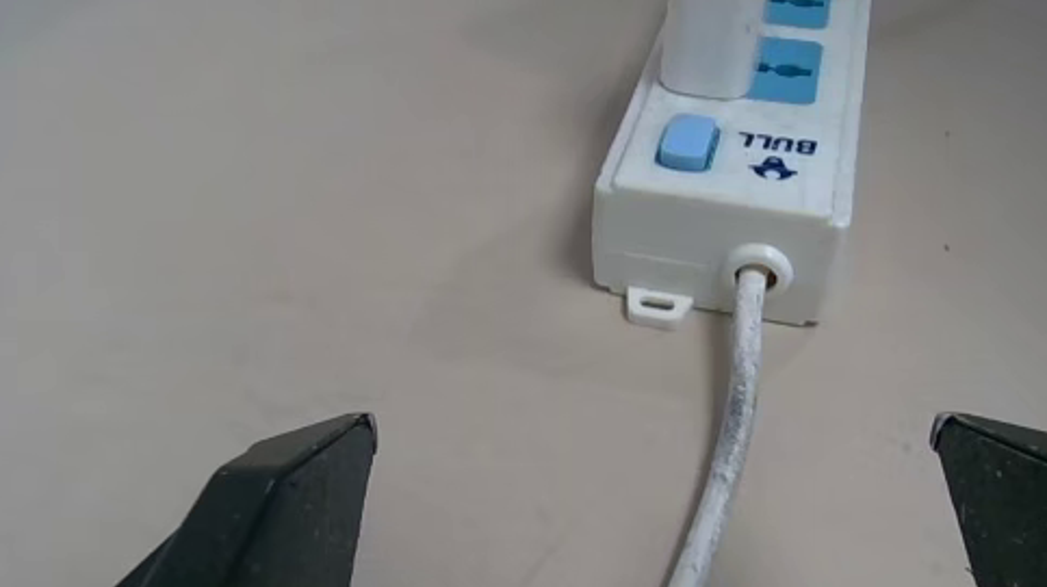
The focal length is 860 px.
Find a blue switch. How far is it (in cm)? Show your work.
Location: (686, 144)
Endpoints: (662, 136), (714, 149)
Apparent size = sqrt((714 - 662)**2 + (149 - 136)**2) = 54 px
Real size ~ 1.2 cm
Depth = focal length * real size / apparent size = 860 * 1.2 / 54 = 19.1 cm
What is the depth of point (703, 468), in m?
0.176
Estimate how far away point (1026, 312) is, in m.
0.208
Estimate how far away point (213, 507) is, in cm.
7.3
